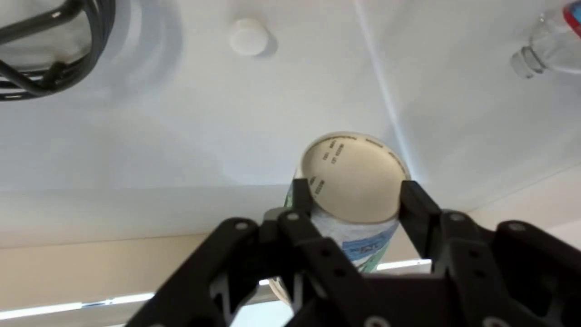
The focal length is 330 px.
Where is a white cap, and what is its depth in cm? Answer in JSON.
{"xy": [249, 37], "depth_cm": 23.4}
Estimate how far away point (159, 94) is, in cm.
28.6
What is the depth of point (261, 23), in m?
0.234
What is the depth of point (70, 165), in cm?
37.4
